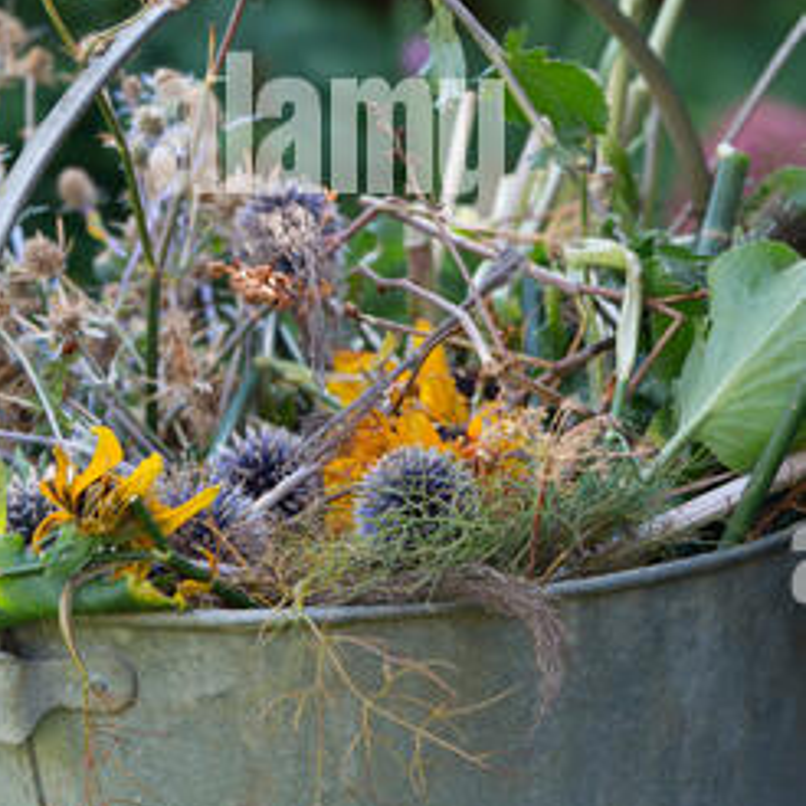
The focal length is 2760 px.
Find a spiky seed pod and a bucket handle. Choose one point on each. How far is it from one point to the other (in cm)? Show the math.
Spiky seed pod: at (414, 493), depth ≈ 92.8 cm
Bucket handle: at (54, 142), depth ≈ 89.1 cm
Difference across the image ≈ 16.6 cm
Depth difference = 92.8 - 89.1 = 3.7 cm
Straight-line distance = √(difference across the image² + depth difference²) = √(16.6² + 3.7²) = 17.0 cm
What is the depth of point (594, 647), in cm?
90.7
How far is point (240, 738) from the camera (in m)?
0.901
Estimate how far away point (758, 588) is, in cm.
93.5
